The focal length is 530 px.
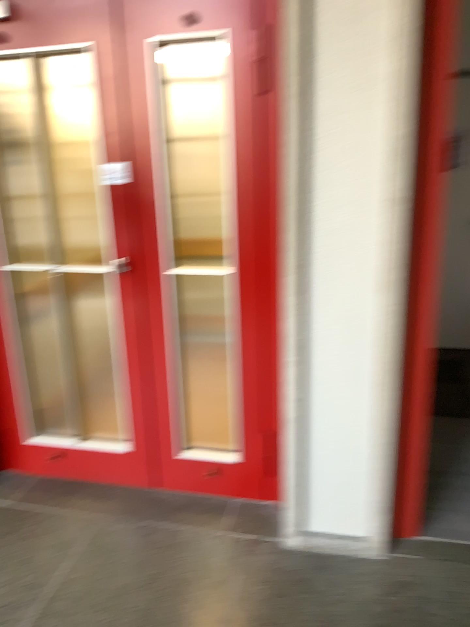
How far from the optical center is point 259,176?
2.00 metres

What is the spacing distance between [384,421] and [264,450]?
0.64 metres

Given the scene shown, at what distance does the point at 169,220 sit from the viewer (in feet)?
7.10

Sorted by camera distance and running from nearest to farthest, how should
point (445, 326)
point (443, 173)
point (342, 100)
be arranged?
1. point (342, 100)
2. point (443, 173)
3. point (445, 326)

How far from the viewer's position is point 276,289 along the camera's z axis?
83.5 inches

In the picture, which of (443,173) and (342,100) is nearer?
(342,100)

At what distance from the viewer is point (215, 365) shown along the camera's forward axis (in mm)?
3801

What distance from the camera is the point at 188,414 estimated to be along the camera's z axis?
328 centimetres

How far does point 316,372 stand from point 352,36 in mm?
1105

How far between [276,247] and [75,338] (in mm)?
1187

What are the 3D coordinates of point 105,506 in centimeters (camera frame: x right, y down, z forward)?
(-60, 89, 240)

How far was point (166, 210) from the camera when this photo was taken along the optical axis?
2.15m

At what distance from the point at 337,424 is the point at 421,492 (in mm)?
514

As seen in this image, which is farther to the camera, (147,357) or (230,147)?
(147,357)

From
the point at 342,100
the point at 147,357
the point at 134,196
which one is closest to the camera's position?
the point at 342,100

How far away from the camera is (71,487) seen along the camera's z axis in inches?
101

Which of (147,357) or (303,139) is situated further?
(147,357)

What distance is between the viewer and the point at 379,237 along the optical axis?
1744mm

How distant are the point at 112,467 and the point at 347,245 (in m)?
1.59

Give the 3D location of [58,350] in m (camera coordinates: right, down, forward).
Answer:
(-0.94, 0.21, 2.80)

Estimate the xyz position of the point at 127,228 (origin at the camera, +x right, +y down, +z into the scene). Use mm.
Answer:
(-451, -348, 2182)

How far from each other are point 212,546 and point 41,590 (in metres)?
0.66

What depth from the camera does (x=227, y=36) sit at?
73.8 inches
